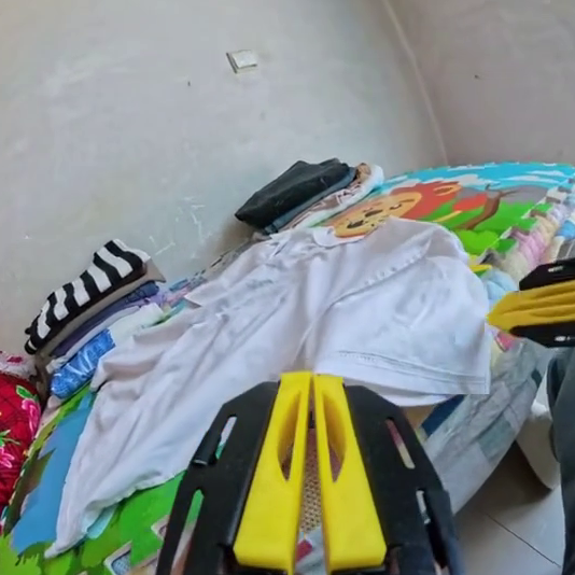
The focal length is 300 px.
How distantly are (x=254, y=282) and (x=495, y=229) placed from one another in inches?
18.49

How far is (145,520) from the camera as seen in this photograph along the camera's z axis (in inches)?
9.50

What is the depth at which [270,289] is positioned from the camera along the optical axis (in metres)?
0.573

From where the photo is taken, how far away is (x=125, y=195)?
1092 mm

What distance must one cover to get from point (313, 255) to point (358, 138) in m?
1.231

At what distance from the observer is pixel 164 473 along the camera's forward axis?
0.280 metres

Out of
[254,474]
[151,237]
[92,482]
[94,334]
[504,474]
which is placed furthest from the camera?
[151,237]

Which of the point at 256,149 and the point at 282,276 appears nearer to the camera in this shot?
the point at 282,276

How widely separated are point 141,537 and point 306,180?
1001 millimetres

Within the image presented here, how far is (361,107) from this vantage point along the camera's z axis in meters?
1.515

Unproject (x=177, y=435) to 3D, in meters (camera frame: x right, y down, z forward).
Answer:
(-0.130, 0.160, 0.304)

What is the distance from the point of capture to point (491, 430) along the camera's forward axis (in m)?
0.419

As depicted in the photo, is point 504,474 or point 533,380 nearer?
point 533,380

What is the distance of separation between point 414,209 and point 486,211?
197mm

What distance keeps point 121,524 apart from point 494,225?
68.2 cm

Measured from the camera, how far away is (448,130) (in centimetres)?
173.6

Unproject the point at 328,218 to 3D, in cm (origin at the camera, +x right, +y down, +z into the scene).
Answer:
(13.3, -23.5, 101.4)

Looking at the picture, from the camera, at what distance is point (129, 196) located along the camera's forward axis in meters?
1.101

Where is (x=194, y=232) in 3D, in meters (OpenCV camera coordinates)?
(-0.383, -0.239, 1.246)

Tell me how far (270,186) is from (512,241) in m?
0.953

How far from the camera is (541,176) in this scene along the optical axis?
553 mm

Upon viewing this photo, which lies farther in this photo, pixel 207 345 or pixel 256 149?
pixel 256 149

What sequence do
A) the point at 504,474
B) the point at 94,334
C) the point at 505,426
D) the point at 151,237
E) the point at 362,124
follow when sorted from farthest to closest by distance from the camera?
the point at 362,124 > the point at 151,237 > the point at 94,334 > the point at 504,474 > the point at 505,426
